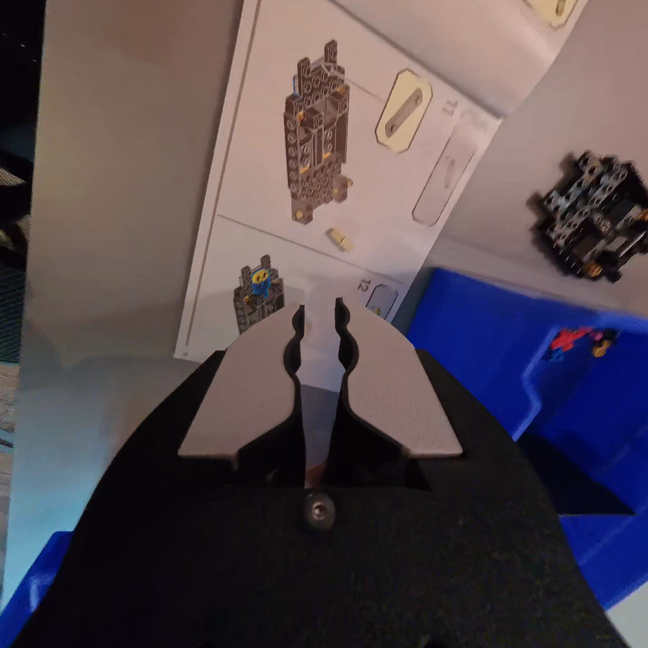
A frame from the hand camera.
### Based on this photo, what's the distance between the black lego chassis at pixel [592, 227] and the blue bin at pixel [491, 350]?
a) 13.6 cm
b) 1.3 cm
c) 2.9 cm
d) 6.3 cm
a

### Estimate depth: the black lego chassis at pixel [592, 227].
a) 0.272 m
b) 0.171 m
b

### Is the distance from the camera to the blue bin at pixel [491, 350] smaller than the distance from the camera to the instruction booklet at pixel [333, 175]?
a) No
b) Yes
b

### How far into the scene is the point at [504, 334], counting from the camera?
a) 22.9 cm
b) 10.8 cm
b

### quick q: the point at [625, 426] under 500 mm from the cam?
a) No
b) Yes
b

